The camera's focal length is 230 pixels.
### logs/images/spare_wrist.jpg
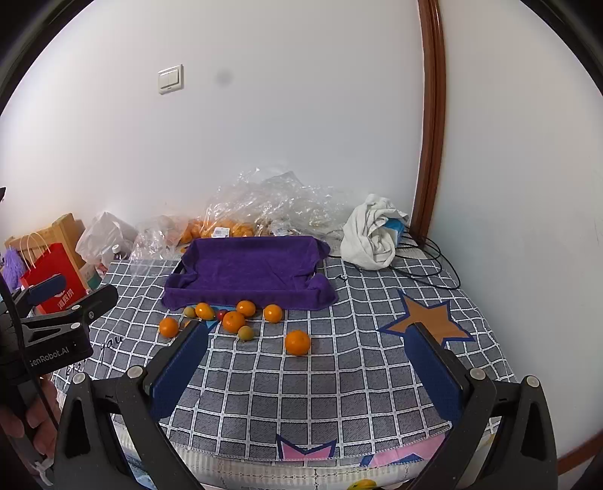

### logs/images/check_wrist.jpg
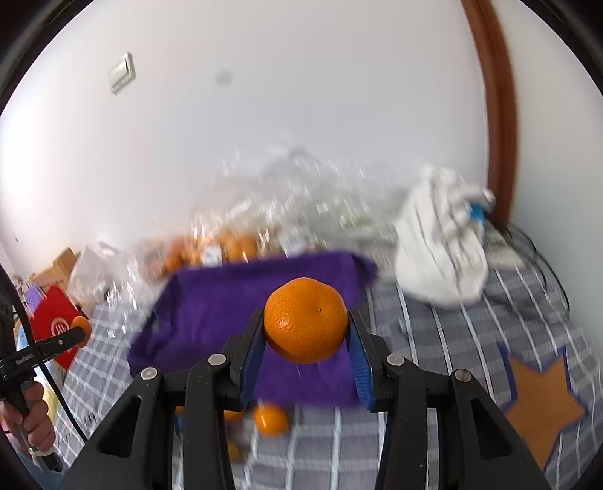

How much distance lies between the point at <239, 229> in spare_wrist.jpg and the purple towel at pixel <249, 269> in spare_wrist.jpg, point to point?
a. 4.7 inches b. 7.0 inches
b
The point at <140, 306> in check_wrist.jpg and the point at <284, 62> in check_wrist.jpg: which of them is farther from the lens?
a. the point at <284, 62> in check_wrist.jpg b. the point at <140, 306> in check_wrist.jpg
b
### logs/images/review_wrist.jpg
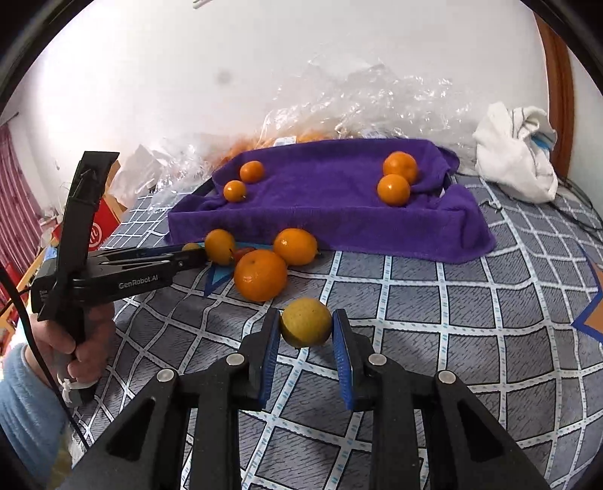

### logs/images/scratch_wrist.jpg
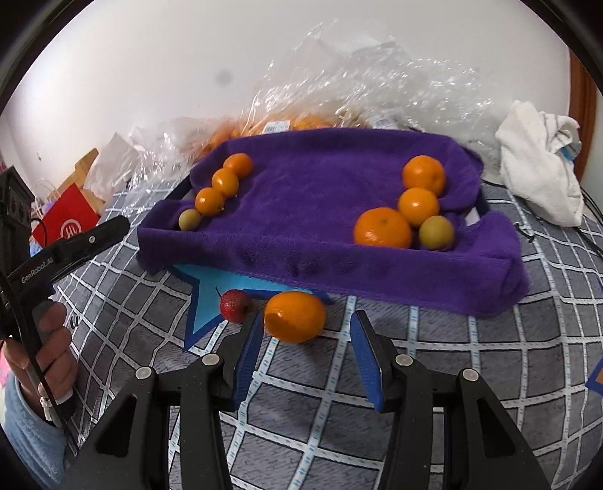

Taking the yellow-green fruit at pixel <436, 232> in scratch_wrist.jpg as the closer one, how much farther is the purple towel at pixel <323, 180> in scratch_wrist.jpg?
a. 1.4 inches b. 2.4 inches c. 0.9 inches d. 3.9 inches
d
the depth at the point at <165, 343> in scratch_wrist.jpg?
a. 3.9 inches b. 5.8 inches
b
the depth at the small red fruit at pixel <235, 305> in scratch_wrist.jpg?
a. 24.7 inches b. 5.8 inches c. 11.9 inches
b
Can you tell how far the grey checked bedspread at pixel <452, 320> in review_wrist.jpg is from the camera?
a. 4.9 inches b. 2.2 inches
a
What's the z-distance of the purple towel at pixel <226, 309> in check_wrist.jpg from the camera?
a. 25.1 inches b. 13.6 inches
b
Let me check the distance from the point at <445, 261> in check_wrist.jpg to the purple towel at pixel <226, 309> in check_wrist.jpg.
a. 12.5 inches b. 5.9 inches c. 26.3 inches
a
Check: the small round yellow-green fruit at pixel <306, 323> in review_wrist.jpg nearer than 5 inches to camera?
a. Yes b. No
a
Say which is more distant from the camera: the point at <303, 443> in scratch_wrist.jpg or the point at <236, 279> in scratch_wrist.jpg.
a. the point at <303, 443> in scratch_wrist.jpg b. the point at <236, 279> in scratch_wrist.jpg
b
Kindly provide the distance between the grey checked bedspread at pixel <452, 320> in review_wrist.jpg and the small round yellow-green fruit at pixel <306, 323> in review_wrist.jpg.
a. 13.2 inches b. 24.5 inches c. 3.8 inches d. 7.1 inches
c
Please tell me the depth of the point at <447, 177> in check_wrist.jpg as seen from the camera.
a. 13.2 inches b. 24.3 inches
a
